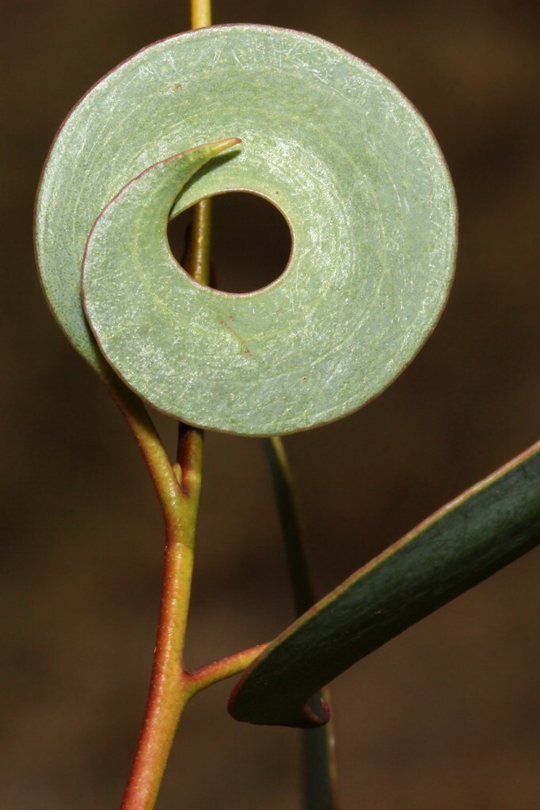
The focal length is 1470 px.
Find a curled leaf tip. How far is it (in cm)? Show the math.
Pixel: (285, 161)
Opposite edges: (51, 148), (440, 310)
Apparent span = √((440 − 51)² + (310 − 148)²) = 421 px
Real span ≈ 4.2 cm
Depth = focal length × real span / apparent span = 1470 × 4.2 / 421 = 14.7 cm
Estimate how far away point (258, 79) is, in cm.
14.5
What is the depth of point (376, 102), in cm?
14.5
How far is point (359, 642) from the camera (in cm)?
14.0
